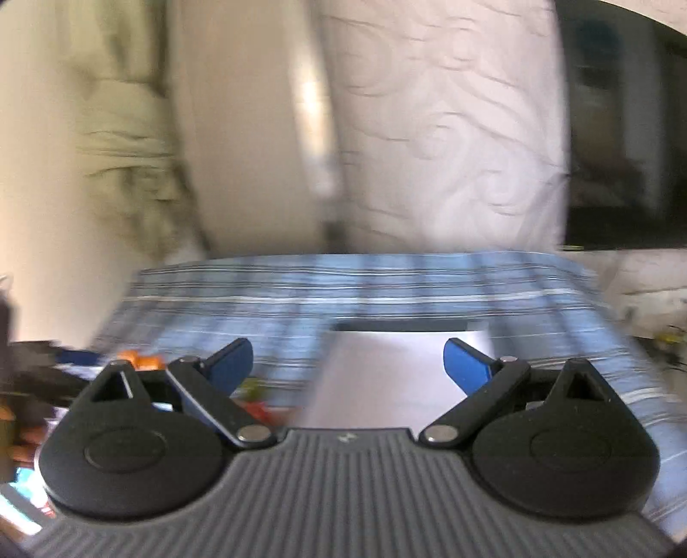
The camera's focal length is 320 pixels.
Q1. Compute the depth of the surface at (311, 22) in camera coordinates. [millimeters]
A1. Around 475 millimeters.

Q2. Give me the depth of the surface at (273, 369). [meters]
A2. Approximately 0.356 meters.

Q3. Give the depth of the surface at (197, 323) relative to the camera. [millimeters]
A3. Estimated at 462 millimeters.

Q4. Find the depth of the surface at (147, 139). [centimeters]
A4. It's roughly 56.4 centimeters from the lens.

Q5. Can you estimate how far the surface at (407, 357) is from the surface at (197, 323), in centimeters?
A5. 33.0 centimeters or so.

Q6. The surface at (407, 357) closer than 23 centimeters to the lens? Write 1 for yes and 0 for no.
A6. 0

